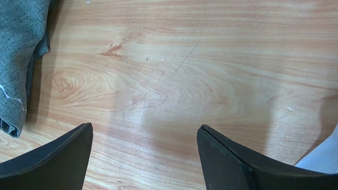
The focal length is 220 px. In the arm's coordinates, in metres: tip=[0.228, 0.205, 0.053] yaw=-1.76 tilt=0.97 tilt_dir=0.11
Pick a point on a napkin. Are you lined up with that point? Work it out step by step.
Napkin: at (8, 51)
Where the gripper would land if lowered straight down: (163, 126)
Offset right in the image ≈ -0.141 m
Offset up in the image ≈ 0.073 m
Image right, in the arm's axes = (cos(yaw), sin(yaw)) = (cos(-1.76), sin(-1.76)) = (-0.188, -0.982)
Image up, in the arm's axes = (-sin(yaw), cos(yaw)) = (0.982, -0.188)
Move = offset right × image right + offset up × image up = -0.141 × (-0.188, -0.982) + 0.073 × (0.982, -0.188) = (0.098, 0.125) m
Target = tip + move = (0.228, 0.205) + (0.098, 0.125) = (0.326, 0.330) m
Length of the move = √(0.098² + 0.125²) = 0.159 m
Lined up (within 0.02 m)? 0.159 ≥ 0.02, so no
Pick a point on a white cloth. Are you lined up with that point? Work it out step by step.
White cloth: at (334, 151)
Where the gripper would land if lowered straight down: (163, 126)
Offset right in the image ≈ 0.113 m
Offset up in the image ≈ -0.012 m
Image right, in the arm's axes = (cos(yaw), sin(yaw)) = (cos(-1.76), sin(-1.76)) = (-0.188, -0.982)
Image up, in the arm's axes = (-sin(yaw), cos(yaw)) = (0.982, -0.188)
Move = offset right × image right + offset up × image up = 0.113 × (-0.188, -0.982) + (-0.012) × (0.982, -0.188) = (-0.033, -0.109) m
Target = tip + move = (0.228, 0.205) + (-0.033, -0.109) = (0.195, 0.096) m
Length of the move = √((-0.033)² + (-0.109)²) = 0.114 m
Lined up (within 0.02 m)? 0.114 ≥ 0.02, so no
